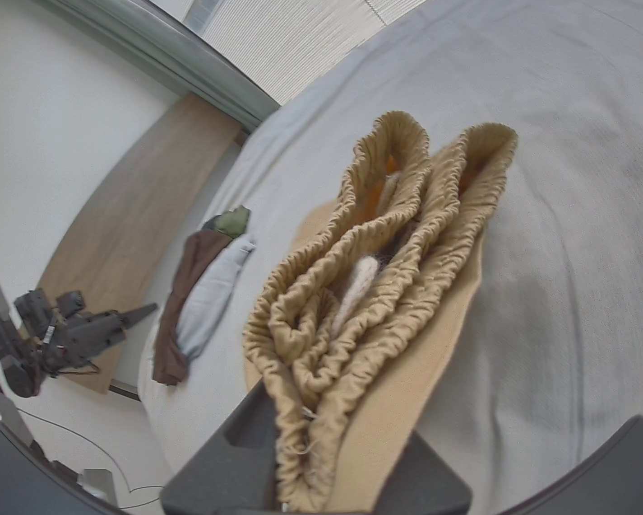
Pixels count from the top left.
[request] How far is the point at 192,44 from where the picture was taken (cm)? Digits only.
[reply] 79.8
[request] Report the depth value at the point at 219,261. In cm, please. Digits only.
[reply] 44.8
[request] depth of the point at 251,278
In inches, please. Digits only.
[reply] 15.6
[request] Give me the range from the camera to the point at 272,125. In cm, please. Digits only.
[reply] 94.6
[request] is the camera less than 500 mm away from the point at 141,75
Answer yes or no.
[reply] No
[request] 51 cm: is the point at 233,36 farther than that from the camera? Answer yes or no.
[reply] Yes
